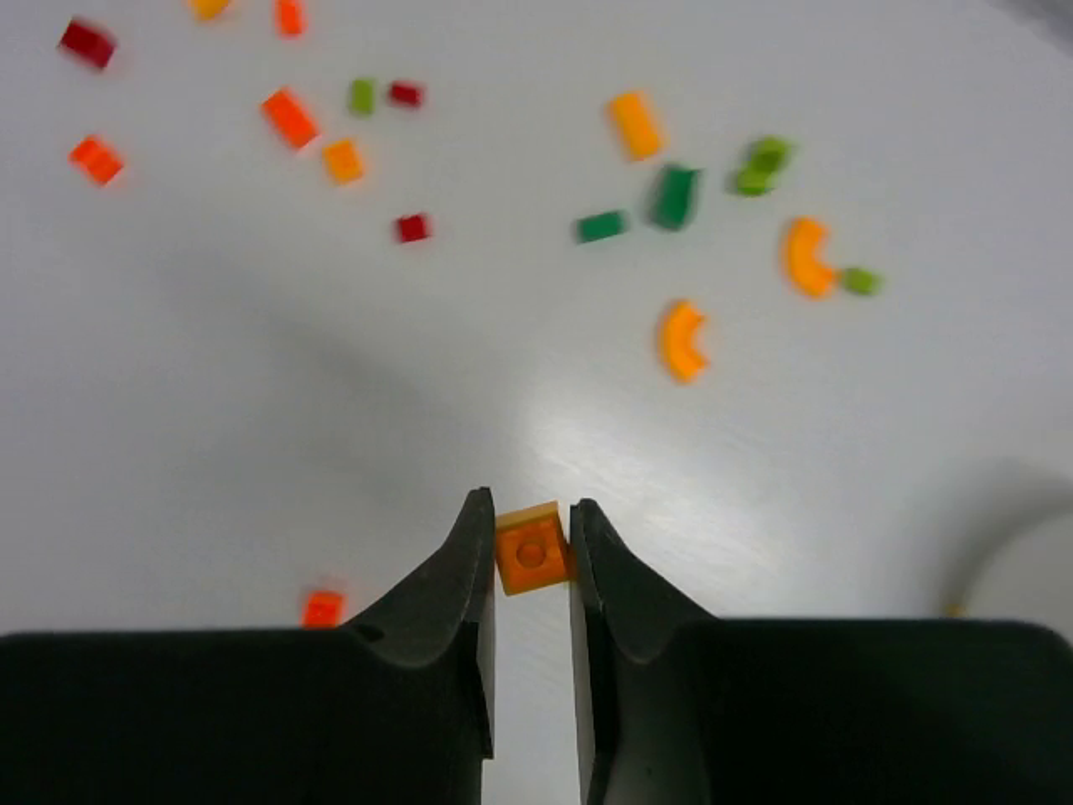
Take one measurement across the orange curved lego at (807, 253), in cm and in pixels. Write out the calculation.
Actual span ≈ 4.3 cm
Endpoints: (799, 218), (817, 298)
Span in pixels = sqrt((817 - 799)^2 + (298 - 218)^2) = 82 px
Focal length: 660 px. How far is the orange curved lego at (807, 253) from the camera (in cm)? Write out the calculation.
Depth = focal length * actual span / span in pixels = 660 * 4.3 / 82 = 34.6 cm
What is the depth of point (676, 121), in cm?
33.7
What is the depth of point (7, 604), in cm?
30.9
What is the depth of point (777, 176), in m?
0.338
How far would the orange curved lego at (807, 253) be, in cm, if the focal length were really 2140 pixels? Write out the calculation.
Depth = focal length * actual span / span in pixels = 2140 * 4.3 / 82 = 112.2 cm
